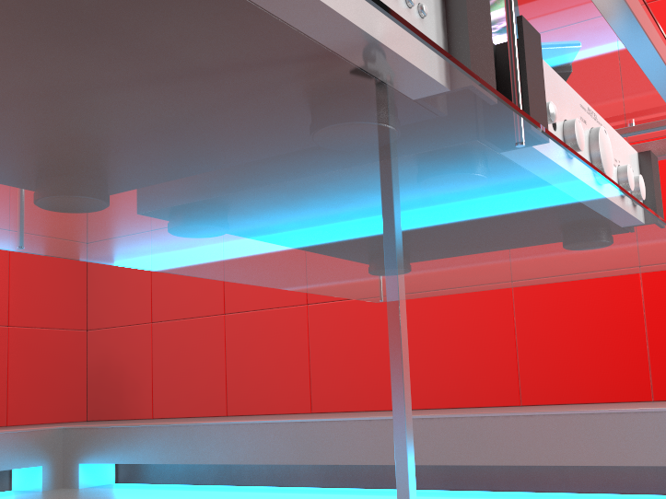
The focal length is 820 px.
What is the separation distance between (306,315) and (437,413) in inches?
47.8

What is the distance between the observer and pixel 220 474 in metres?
3.19

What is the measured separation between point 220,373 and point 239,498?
4.42 feet

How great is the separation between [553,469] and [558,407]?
337 mm

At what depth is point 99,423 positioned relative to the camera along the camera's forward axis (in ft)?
12.8

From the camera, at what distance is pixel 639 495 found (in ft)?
7.56

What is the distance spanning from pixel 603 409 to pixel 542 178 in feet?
5.98

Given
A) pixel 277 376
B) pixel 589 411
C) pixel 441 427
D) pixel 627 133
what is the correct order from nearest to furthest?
pixel 627 133, pixel 589 411, pixel 441 427, pixel 277 376

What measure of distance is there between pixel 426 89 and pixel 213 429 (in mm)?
2712

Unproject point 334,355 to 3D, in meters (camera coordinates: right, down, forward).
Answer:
(0.01, 0.48, 3.68)

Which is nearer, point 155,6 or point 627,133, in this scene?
point 155,6

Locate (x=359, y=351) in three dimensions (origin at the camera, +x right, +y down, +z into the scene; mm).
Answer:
(119, 452, 3609)

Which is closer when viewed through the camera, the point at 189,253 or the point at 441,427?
the point at 189,253

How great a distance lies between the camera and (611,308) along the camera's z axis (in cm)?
303

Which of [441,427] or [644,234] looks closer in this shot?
[644,234]

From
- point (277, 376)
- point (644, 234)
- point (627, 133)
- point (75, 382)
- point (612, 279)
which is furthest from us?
point (75, 382)

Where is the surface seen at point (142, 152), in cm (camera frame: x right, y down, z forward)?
(-11, -6, 50)

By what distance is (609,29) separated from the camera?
841 mm

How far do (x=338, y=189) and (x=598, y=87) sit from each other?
54 cm

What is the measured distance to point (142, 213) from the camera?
0.66 m

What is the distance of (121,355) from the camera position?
4421 mm

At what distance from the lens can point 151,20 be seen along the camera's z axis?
330 mm

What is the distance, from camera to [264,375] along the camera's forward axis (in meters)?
3.88
